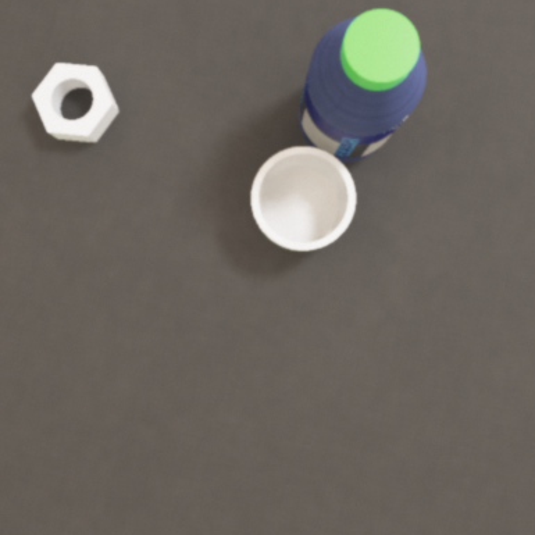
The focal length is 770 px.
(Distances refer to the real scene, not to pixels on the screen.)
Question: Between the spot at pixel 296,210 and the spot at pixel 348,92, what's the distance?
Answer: about 114 mm

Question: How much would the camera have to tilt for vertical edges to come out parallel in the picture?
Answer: about 89°

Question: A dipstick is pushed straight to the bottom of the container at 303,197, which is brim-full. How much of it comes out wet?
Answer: about 34 mm

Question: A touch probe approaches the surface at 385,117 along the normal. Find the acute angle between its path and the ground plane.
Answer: about 27°

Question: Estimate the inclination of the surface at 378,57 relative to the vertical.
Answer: about 90°

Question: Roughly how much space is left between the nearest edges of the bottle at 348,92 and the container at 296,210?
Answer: about 4 mm

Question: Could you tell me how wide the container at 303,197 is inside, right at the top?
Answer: about 47 mm

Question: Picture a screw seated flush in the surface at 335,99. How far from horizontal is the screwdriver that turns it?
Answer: about 27°

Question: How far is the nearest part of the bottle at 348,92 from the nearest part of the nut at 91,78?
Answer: about 103 mm

